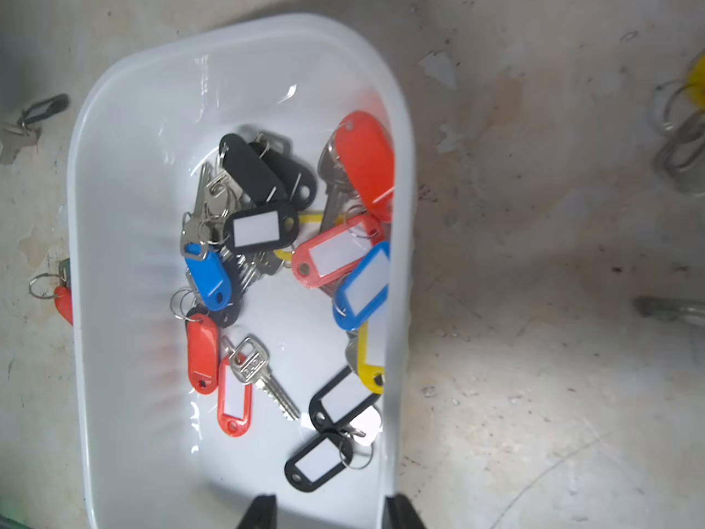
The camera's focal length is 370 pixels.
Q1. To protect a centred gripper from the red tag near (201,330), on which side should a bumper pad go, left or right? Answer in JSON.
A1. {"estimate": "left"}

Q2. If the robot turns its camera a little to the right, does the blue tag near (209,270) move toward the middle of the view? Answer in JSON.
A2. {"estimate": "no"}

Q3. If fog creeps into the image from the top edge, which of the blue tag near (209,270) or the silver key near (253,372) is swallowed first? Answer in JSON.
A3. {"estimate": "the blue tag"}

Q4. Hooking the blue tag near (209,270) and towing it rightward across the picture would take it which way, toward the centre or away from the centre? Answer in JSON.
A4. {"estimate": "toward the centre"}

